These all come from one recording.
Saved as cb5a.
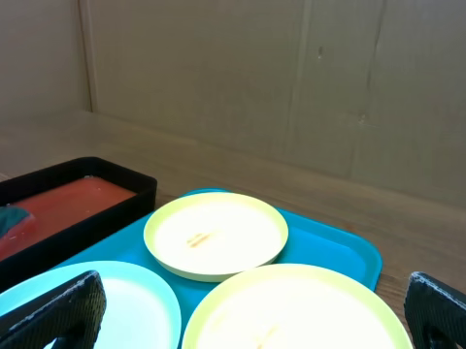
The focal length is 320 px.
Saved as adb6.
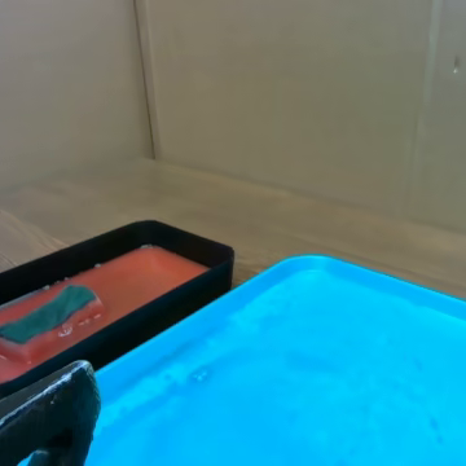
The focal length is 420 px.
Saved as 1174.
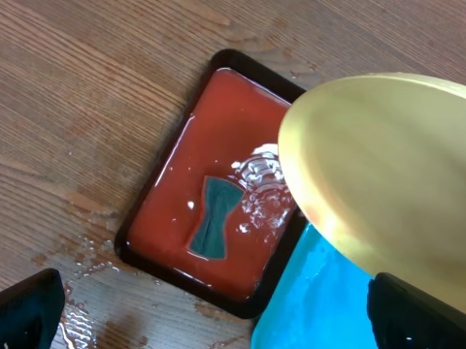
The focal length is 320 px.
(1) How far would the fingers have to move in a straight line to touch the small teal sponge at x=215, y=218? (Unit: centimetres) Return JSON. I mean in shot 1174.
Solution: {"answer_cm": 29.4}
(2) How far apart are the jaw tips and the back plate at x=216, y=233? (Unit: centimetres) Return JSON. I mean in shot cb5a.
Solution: {"answer_cm": 33.6}
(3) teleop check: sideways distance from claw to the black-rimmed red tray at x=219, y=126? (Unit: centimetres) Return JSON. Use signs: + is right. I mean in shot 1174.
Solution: {"right_cm": 0.3}
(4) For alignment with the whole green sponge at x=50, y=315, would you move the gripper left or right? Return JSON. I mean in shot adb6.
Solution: {"answer": "left"}
